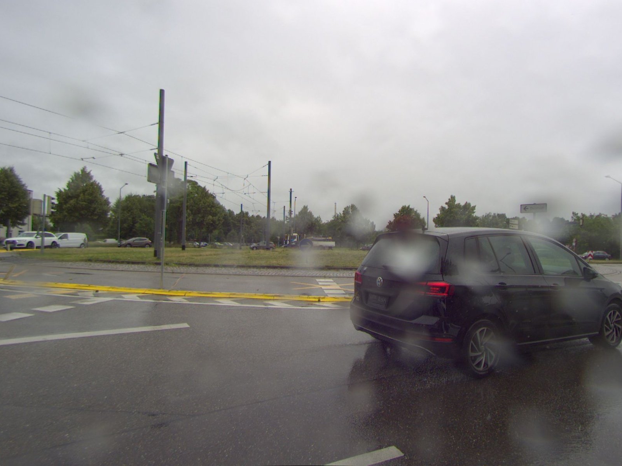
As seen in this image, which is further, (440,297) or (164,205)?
(164,205)

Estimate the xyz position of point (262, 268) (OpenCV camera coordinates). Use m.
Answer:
(-1.70, 1.18, 13.36)

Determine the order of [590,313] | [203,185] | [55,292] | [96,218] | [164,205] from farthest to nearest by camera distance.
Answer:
[203,185] → [96,218] → [164,205] → [55,292] → [590,313]

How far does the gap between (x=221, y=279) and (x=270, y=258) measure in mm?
5483

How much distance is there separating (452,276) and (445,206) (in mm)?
68219

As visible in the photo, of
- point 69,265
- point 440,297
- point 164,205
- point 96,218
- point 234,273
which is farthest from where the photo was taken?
point 96,218

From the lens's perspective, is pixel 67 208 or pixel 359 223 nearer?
pixel 67 208

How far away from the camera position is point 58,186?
5825cm

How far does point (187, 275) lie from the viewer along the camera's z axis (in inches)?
464

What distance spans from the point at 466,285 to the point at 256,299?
5091 mm

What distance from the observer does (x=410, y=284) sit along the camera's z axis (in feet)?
12.2

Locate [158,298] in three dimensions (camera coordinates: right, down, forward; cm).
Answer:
(-370, 153, 928)

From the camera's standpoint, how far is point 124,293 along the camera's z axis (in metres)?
8.14

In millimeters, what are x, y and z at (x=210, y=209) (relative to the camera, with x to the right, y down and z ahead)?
(-18837, -4339, 72034)

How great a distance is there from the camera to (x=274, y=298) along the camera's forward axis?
8.19m

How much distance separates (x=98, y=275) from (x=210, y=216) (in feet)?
201

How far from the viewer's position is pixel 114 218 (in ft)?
236

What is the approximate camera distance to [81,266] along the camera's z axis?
44.2ft

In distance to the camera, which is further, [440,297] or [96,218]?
[96,218]

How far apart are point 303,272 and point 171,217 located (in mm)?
66485

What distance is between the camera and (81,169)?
2345 inches

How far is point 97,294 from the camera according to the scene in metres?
7.85

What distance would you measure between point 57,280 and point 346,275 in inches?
326
